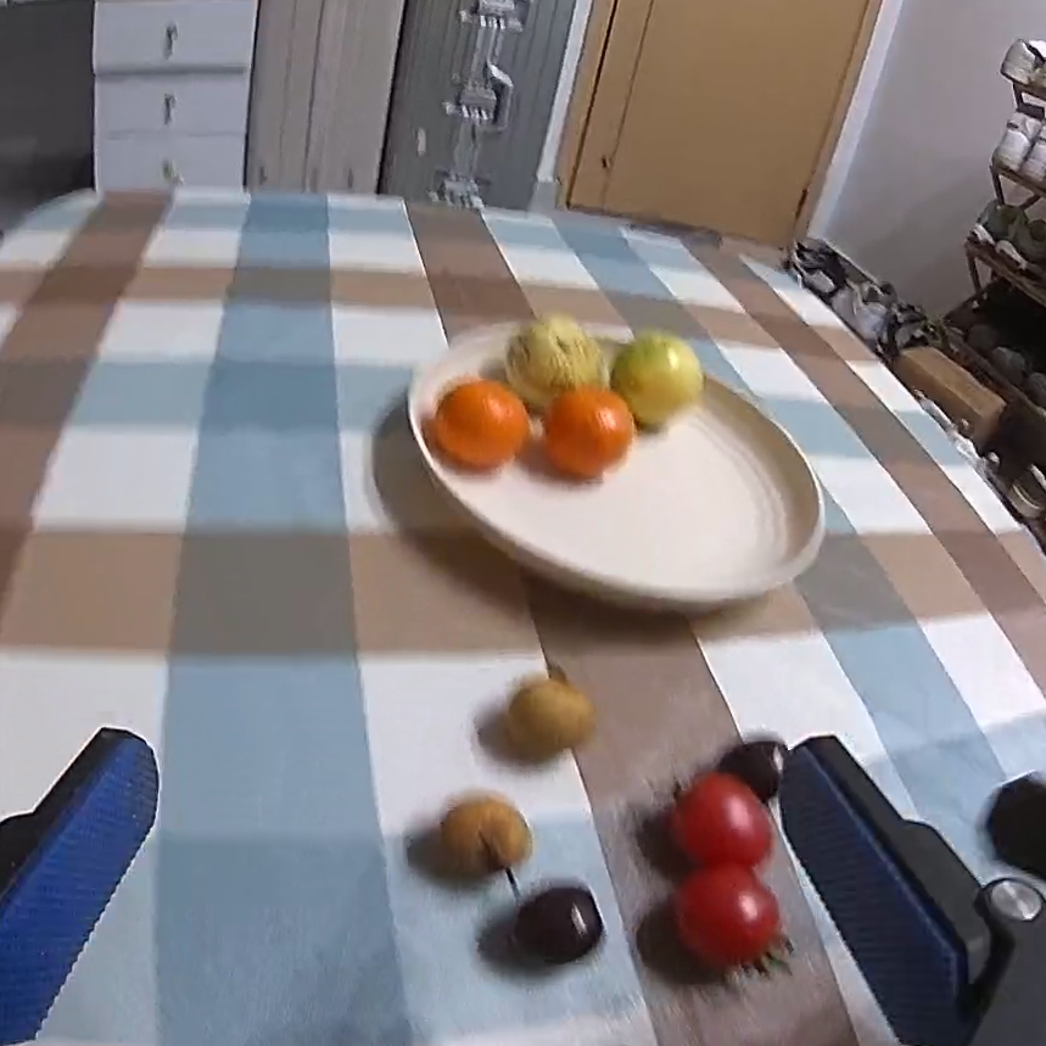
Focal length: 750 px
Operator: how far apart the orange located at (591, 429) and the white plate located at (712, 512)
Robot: 8.9cm.
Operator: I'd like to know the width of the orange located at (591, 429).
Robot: 4.9cm.
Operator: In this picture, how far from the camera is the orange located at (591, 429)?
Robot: 36.8cm.
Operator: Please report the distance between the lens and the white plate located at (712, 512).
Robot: 39.8cm.
